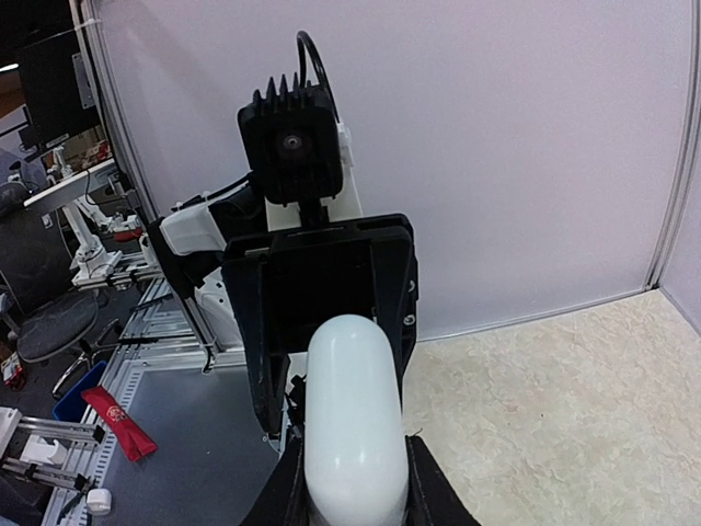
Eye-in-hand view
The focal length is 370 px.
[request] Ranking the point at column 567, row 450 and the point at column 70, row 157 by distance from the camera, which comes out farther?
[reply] point at column 70, row 157
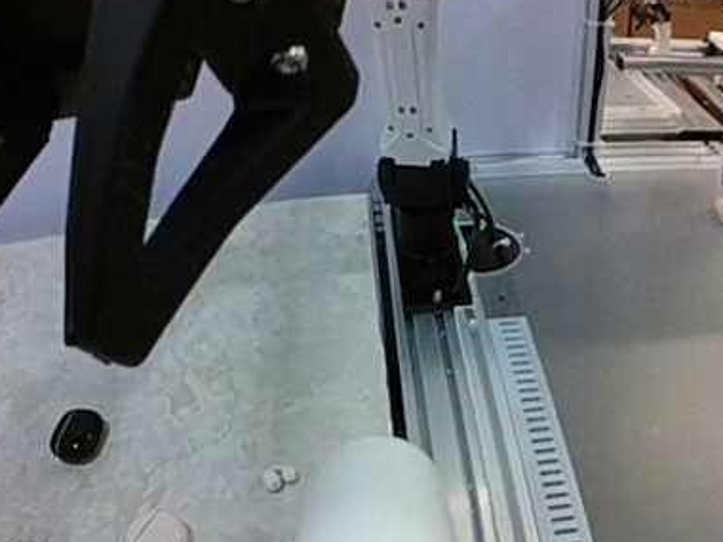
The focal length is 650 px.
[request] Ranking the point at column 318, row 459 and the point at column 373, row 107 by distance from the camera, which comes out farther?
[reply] point at column 373, row 107
